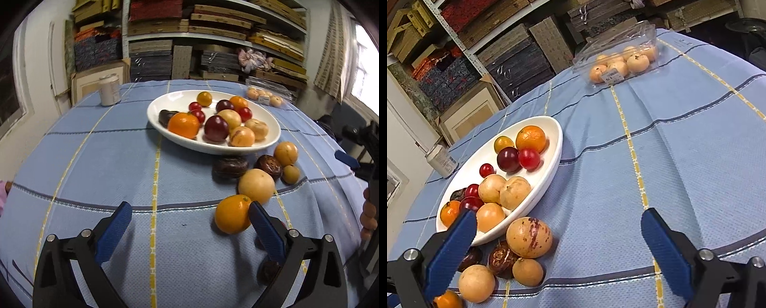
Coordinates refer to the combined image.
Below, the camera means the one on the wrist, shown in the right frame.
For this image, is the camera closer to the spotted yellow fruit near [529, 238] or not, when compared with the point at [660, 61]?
Yes
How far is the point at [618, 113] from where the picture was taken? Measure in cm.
31.0 cm or so.
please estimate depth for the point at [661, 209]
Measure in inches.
Roughly 6.7 in from the viewpoint.
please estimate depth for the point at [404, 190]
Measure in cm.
About 111.4 cm.
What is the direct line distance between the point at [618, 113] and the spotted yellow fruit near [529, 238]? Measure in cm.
Roughly 21.9 cm in a straight line.
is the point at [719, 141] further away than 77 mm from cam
Yes
